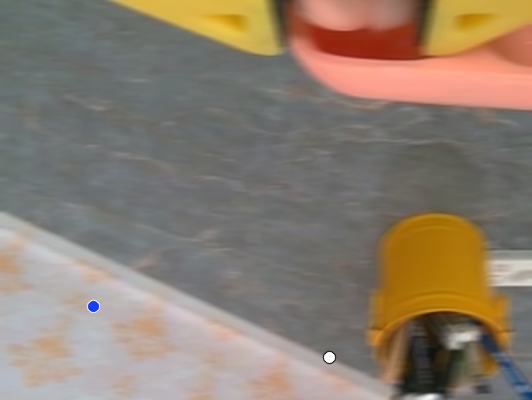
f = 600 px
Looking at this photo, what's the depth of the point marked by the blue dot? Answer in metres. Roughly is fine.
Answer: Approximately 0.60 meters.
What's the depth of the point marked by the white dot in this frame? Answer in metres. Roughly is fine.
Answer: I'd say 0.63 meters.
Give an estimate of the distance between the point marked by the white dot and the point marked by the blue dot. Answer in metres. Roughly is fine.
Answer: approx 0.24 meters
